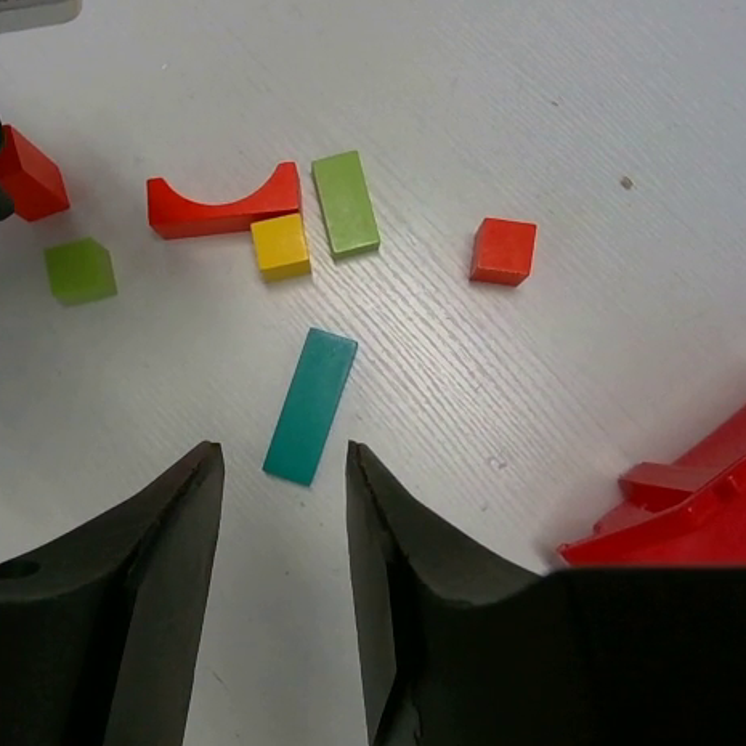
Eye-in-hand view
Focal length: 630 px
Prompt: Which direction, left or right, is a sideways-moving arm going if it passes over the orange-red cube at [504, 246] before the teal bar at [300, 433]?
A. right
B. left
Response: B

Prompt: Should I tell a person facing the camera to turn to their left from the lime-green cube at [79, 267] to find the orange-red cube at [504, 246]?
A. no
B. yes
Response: B

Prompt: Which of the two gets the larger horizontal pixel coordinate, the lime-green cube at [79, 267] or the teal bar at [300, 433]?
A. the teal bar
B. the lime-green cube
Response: A

